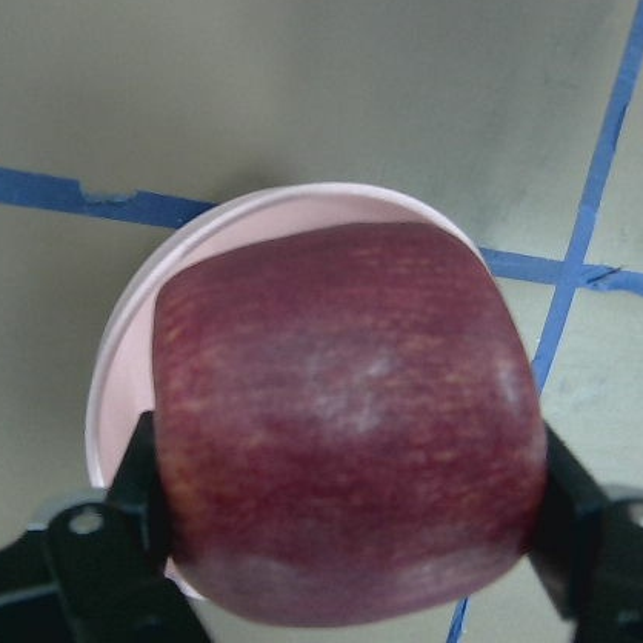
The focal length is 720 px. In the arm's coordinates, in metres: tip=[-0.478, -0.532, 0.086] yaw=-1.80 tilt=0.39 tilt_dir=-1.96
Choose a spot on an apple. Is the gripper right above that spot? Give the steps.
Apple: at (351, 420)
Where the gripper would land: (338, 445)
Offset right in the image ≈ -0.012 m
Offset up in the image ≈ 0.023 m
Image right, in the arm's axes = (cos(yaw), sin(yaw)) = (cos(-1.80), sin(-1.80)) = (-0.227, -0.974)
Image up, in the arm's axes = (-sin(yaw), cos(yaw)) = (0.974, -0.227)
Move = offset right * image right + offset up * image up = -0.012 * (-0.227, -0.974) + 0.023 * (0.974, -0.227) = (0.025, 0.006) m
Target = tip + move = (-0.478, -0.532) + (0.025, 0.006) = (-0.453, -0.526) m
Length of the move = sqrt(0.025^2 + 0.006^2) = 0.026 m
Lined up (within 0.02 m)? 0.026 >= 0.02, so no
